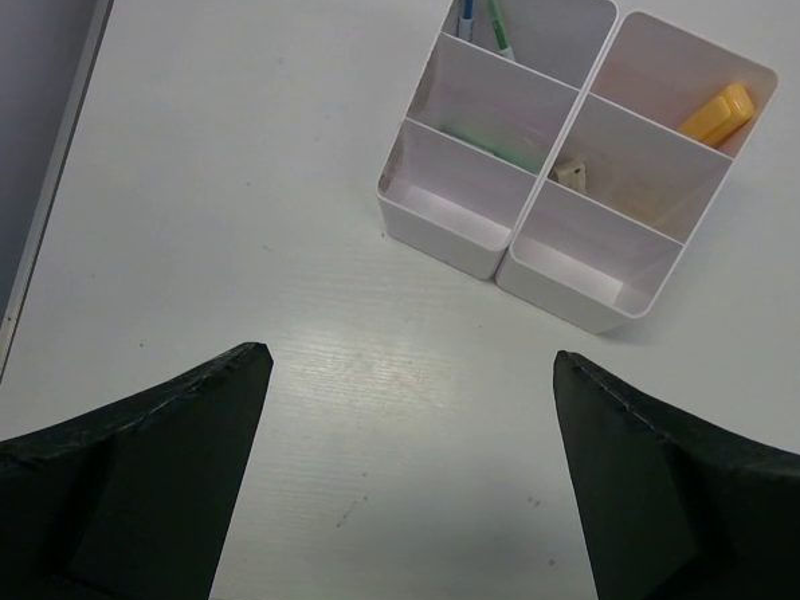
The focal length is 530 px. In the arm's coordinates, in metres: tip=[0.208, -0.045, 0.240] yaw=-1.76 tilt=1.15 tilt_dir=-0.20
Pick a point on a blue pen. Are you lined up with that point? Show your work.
Blue pen: pixel (470, 10)
Going straight down, the gripper lands at: (411, 410)
Gap right in the picture ≈ 0.032 m
Gap up in the picture ≈ 0.239 m
Picture right, in the arm's axes = (cos(yaw), sin(yaw)) = (cos(-1.76), sin(-1.76)) = (-0.188, -0.982)
Picture up, in the arm's axes = (-sin(yaw), cos(yaw)) = (0.982, -0.188)
Move = gap right · picture right + gap up · picture up = 0.032 · (-0.188, -0.982) + 0.239 · (0.982, -0.188) = (0.229, -0.076) m
New position = tip + move = (0.208, -0.045) + (0.229, -0.076) = (0.437, -0.121) m
Distance to move = √(0.229² + (-0.076)²) = 0.241 m
Lined up (within 0.02 m)? 0.241 ≥ 0.02, so no
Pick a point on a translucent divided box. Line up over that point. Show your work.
Translucent divided box: pixel (534, 238)
Going straight down, the gripper lands at: (411, 410)
Gap right in the picture ≈ 0.090 m
Gap up in the picture ≈ 0.129 m
Picture right, in the arm's axes = (cos(yaw), sin(yaw)) = (cos(-1.76), sin(-1.76)) = (-0.188, -0.982)
Picture up, in the arm's axes = (-sin(yaw), cos(yaw)) = (0.982, -0.188)
Move = gap right · picture right + gap up · picture up = 0.090 · (-0.188, -0.982) + 0.129 · (0.982, -0.188) = (0.110, -0.113) m
New position = tip + move = (0.208, -0.045) + (0.110, -0.113) = (0.318, -0.158) m
Distance to move = √(0.110² + (-0.113)²) = 0.158 m
Already lined up (within 0.02 m)? 0.158 ≥ 0.02, so no
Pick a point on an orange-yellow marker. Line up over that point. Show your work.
Orange-yellow marker: pixel (729, 110)
Going straight down, the gripper lands at: (411, 410)
Gap right in the picture ≈ 0.181 m
Gap up in the picture ≈ 0.165 m
Picture right, in the arm's axes = (cos(yaw), sin(yaw)) = (cos(-1.76), sin(-1.76)) = (-0.188, -0.982)
Picture up, in the arm's axes = (-sin(yaw), cos(yaw)) = (0.982, -0.188)
Move = gap right · picture right + gap up · picture up = 0.181 · (-0.188, -0.982) + 0.165 · (0.982, -0.188) = (0.128, -0.209) m
New position = tip + move = (0.208, -0.045) + (0.128, -0.209) = (0.336, -0.254) m
Distance to move = √(0.128² + (-0.209)²) = 0.245 m
Already lined up (within 0.02 m)? 0.245 ≥ 0.02, so no
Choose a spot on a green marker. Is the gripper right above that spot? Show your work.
Green marker: pixel (505, 50)
Going straight down, the gripper lands at: (411, 410)
Gap right in the picture ≈ 0.057 m
Gap up in the picture ≈ 0.226 m
Picture right, in the arm's axes = (cos(yaw), sin(yaw)) = (cos(-1.76), sin(-1.76)) = (-0.188, -0.982)
Picture up, in the arm's axes = (-sin(yaw), cos(yaw)) = (0.982, -0.188)
Move = gap right · picture right + gap up · picture up = 0.057 · (-0.188, -0.982) + 0.226 · (0.982, -0.188) = (0.211, -0.098) m
New position = tip + move = (0.208, -0.045) + (0.211, -0.098) = (0.419, -0.143) m
Distance to move = √(0.211² + (-0.098)²) = 0.233 m
Lined up (within 0.02 m)? 0.233 ≥ 0.02, so no
